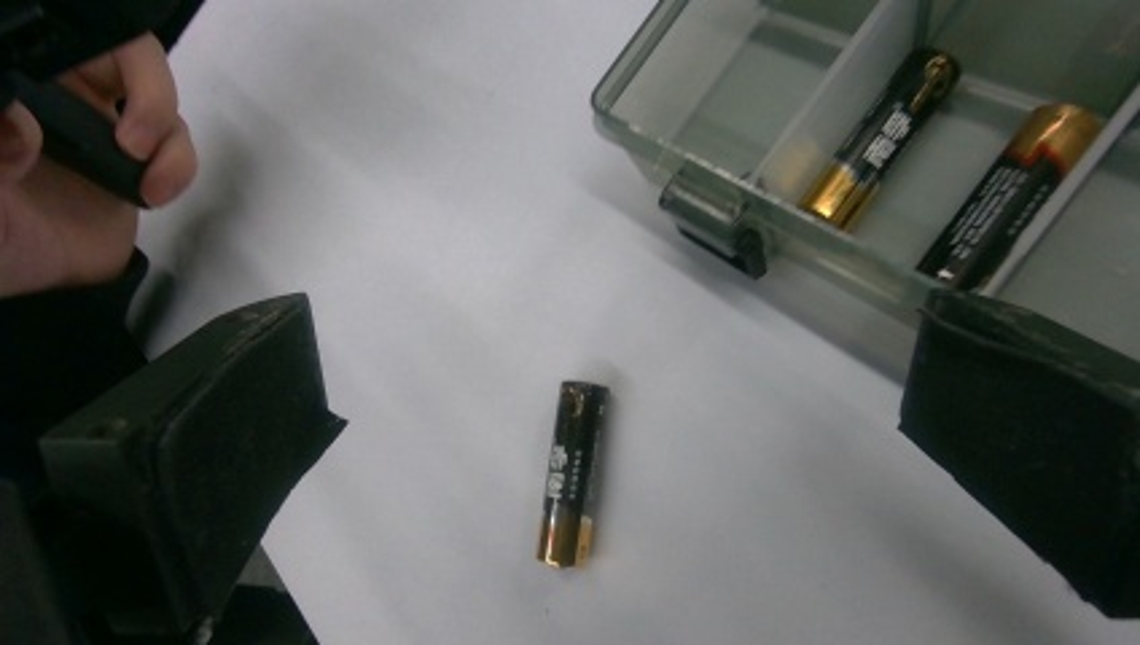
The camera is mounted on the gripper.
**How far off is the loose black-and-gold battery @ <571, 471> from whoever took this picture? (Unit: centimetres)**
~15.7 centimetres

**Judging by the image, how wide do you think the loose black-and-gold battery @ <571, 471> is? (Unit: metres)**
~0.012 metres

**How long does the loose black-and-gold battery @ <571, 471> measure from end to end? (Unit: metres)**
~0.049 metres

